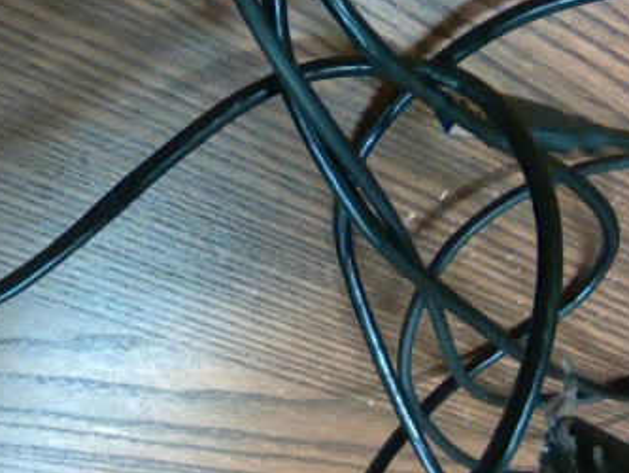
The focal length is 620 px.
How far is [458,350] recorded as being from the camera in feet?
0.693

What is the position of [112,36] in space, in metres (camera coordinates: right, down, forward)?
(-0.048, -0.048, 0.141)

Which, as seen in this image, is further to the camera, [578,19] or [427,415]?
[427,415]

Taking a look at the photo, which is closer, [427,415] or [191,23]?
[191,23]

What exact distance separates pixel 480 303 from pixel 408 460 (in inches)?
2.87

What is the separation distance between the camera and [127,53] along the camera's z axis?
144 mm

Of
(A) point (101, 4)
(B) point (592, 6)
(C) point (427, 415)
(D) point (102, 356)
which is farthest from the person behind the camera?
(C) point (427, 415)

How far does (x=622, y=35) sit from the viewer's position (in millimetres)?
166

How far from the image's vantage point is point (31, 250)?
0.542 feet

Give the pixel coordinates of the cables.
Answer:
(280, 80)

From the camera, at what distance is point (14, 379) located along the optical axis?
0.186m

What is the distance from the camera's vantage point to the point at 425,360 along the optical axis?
0.693 feet

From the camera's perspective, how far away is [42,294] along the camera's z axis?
0.173 m

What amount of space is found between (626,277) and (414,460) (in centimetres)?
9.9

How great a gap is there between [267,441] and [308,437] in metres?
0.015

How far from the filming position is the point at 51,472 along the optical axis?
209mm

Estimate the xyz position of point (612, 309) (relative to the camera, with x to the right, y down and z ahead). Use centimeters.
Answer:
(9.7, 2.4, 21.4)
